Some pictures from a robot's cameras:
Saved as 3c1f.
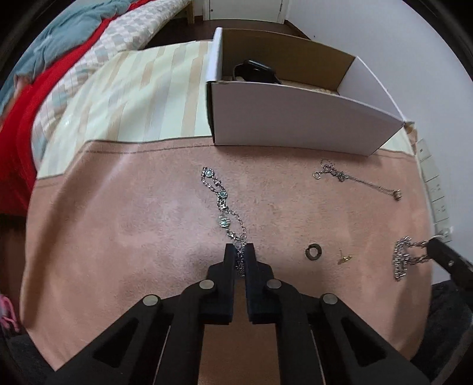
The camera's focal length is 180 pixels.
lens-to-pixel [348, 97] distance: 7.2 in
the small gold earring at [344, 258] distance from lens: 5.2 in
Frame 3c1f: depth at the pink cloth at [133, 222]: 5.1 in
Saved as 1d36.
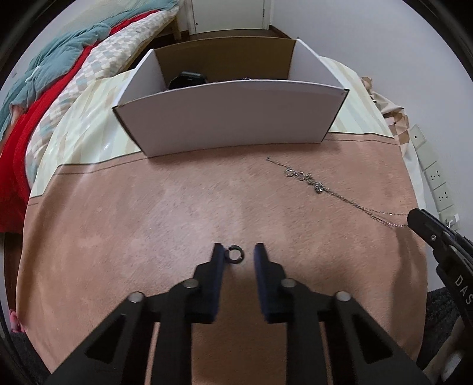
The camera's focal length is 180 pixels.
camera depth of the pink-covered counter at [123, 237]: 5.2 in
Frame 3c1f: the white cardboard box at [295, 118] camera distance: 4.8 in
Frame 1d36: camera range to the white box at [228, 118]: 5.1 in
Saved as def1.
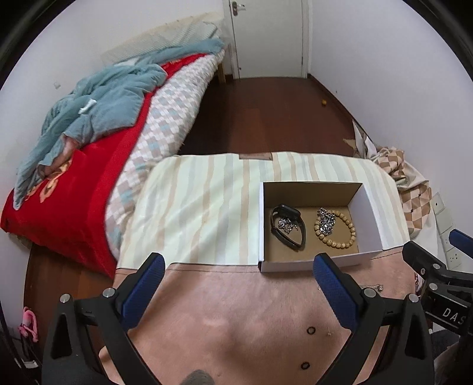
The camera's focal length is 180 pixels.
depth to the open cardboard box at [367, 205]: 9.3 in
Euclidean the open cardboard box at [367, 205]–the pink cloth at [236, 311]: 10.2 in
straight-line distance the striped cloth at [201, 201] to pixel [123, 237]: 7.2 in
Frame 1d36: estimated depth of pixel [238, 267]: 4.9 in
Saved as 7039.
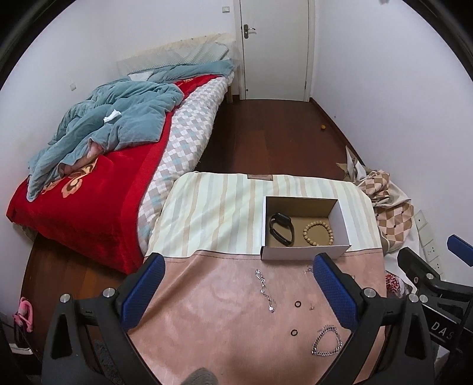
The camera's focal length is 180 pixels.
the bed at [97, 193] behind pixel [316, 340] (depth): 7.7 in
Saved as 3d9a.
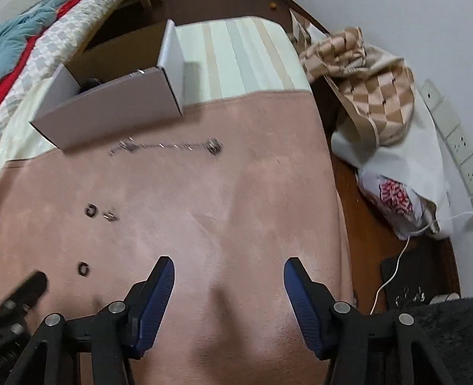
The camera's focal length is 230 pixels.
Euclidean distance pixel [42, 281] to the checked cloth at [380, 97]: 30.0 in
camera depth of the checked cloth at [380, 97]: 20.5 in
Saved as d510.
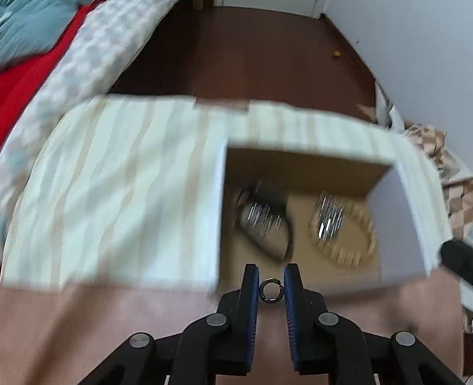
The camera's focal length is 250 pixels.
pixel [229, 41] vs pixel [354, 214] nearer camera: pixel [354, 214]
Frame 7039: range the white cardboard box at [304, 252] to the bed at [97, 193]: 23.2 in
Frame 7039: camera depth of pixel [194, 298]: 12.5 in
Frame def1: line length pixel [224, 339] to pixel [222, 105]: 64.1 in
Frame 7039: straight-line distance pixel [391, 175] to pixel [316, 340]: 41.6 in
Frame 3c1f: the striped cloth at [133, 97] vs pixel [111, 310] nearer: pixel [111, 310]
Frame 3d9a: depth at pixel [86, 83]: 10.1 in
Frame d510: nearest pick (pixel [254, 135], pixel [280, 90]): pixel [254, 135]
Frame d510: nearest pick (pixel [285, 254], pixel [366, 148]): pixel [285, 254]
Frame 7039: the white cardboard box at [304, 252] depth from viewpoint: 12.8 in
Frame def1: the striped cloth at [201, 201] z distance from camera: 13.2 in
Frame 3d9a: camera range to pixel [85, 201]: 8.2 in
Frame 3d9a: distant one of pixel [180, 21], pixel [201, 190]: pixel [180, 21]
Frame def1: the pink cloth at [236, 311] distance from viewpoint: 9.1 in
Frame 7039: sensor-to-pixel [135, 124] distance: 23.4 in
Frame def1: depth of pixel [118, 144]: 16.1 in
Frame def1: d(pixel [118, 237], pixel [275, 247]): 12.2 in
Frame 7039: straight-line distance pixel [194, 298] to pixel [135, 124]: 25.7 in
